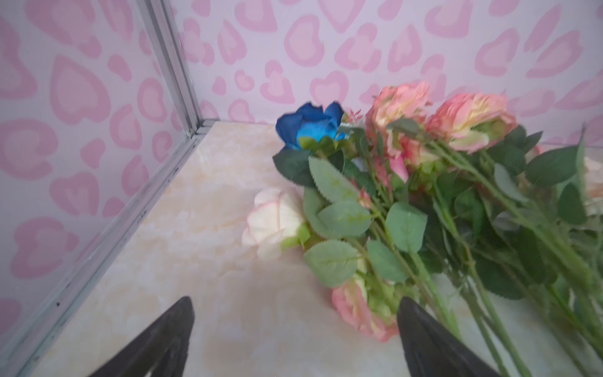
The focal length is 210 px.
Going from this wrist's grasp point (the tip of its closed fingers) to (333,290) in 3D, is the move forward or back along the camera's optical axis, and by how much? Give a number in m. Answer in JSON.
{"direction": "forward", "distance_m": 0.085}

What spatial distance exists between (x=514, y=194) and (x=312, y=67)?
334 millimetres

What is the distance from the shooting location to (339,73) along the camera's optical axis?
38.7 centimetres

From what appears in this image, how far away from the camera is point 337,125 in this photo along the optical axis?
23.3 cm

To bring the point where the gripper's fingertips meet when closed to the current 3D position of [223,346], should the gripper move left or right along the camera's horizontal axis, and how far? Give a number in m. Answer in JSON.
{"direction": "left", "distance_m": 0.059}

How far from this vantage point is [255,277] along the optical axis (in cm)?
21.8

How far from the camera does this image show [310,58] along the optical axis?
37.7 centimetres

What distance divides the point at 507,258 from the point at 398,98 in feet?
0.58

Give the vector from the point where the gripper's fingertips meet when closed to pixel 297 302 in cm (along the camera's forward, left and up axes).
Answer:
(10.8, -0.4, -5.2)

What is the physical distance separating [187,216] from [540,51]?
0.58 metres

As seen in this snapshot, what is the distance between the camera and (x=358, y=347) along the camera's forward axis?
0.18 metres

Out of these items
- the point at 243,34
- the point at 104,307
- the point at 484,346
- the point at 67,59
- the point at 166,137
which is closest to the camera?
the point at 484,346

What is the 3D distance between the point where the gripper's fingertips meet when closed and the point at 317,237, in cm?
10.5

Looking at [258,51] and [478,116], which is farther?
[258,51]

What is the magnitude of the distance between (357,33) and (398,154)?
0.22 meters

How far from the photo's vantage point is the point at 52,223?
24.7 cm

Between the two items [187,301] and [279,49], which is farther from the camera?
[279,49]

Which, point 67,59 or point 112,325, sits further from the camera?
point 67,59

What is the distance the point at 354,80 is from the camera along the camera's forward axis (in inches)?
15.42

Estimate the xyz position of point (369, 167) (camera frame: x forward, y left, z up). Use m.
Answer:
(0.259, -0.093, 0.024)

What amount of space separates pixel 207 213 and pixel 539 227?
0.34 m

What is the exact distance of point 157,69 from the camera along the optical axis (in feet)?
1.24

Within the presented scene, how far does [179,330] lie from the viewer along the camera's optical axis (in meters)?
0.08

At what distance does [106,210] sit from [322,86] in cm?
40.5

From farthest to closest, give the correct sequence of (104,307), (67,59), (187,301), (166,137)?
(166,137)
(67,59)
(104,307)
(187,301)

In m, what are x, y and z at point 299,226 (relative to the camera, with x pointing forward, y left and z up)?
(0.194, -0.005, -0.033)

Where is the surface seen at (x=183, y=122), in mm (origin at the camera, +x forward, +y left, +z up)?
(450, 234, 130)
